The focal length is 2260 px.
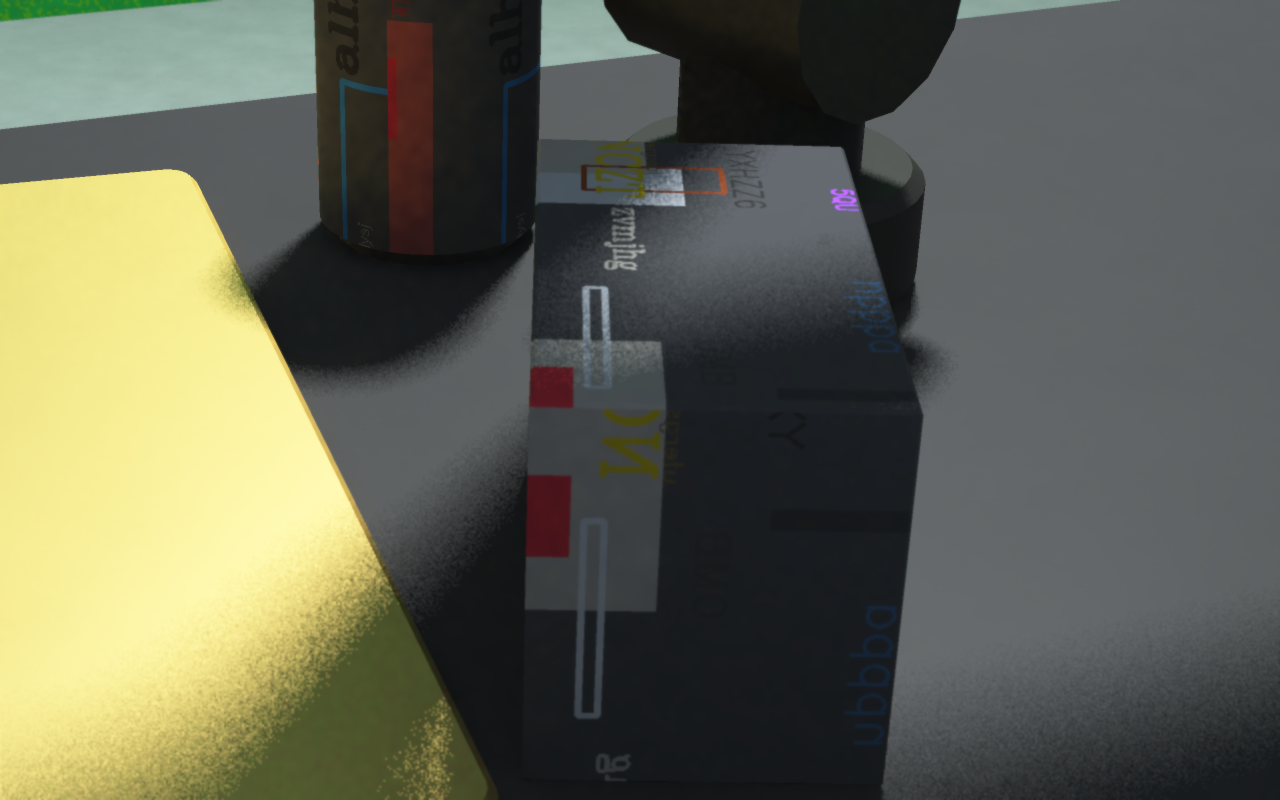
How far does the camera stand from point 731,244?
1.525 feet

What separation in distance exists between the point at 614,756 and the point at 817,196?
133 millimetres

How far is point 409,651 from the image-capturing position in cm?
45.4

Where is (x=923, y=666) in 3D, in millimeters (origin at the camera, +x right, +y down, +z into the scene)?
(60, 56, 478)

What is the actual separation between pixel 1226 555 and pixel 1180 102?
1.042 feet

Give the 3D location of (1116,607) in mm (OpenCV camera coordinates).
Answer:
(106, 46, 502)

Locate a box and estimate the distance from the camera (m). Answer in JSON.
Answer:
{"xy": [712, 469], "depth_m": 0.406}

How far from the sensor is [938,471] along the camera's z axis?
0.554m

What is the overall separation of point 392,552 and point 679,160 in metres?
0.109

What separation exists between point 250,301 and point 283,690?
18.0 cm

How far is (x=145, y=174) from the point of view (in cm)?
67.2

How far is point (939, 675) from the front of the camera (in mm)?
475

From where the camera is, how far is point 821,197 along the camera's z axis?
0.490 m

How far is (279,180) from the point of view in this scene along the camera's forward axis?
70.4cm

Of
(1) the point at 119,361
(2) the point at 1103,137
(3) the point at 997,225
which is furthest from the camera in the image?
(2) the point at 1103,137

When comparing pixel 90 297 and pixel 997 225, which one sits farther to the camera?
pixel 997 225

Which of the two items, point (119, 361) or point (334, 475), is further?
point (119, 361)

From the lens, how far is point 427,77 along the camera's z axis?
0.619 meters
